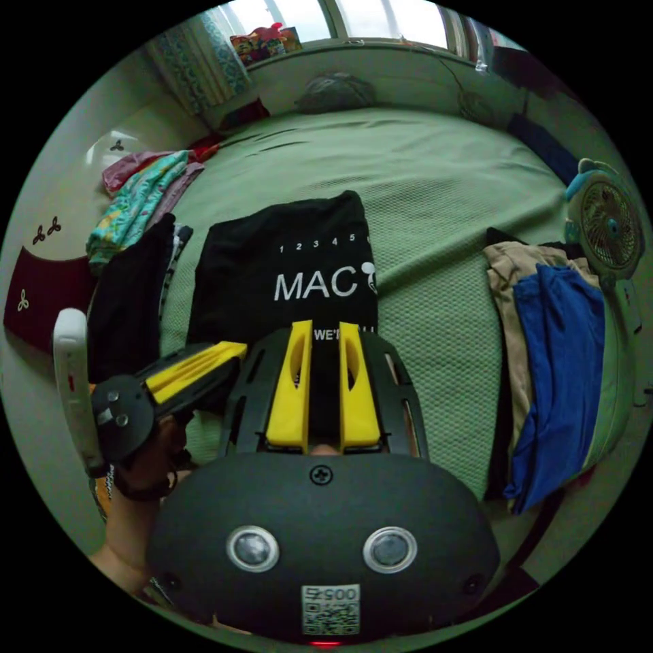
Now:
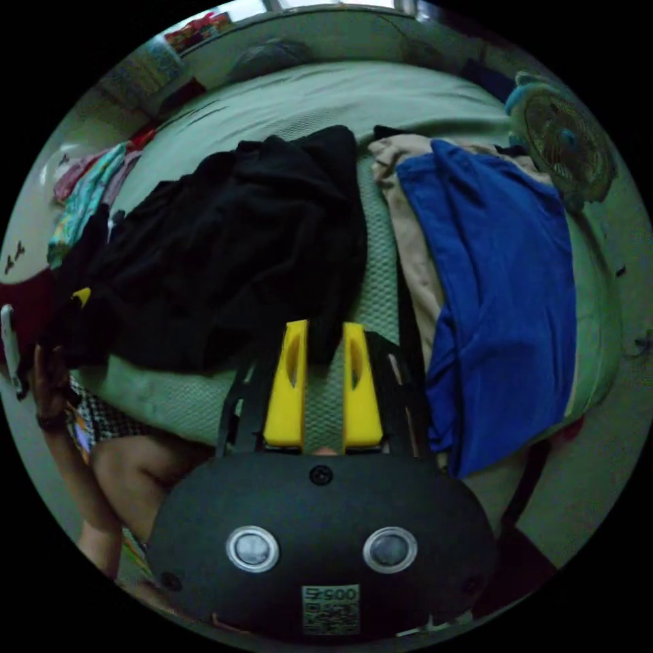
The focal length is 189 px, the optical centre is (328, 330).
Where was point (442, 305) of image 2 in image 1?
[531, 403]
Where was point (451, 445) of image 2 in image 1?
[520, 494]
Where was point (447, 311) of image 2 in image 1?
[534, 408]
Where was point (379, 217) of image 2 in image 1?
[492, 322]
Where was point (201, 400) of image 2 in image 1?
hidden
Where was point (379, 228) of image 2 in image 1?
[491, 332]
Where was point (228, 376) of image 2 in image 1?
hidden
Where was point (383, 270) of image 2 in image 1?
[492, 370]
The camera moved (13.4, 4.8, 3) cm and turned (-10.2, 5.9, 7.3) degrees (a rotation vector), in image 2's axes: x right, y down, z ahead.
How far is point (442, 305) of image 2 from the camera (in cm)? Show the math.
Same point in image 1: (531, 403)
Lens distortion: too large to triangulate
Depth by eye: about 13.1 cm
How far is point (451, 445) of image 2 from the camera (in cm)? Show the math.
Same point in image 1: (520, 494)
Lens distortion: too large to triangulate
Depth by eye: about 11.3 cm
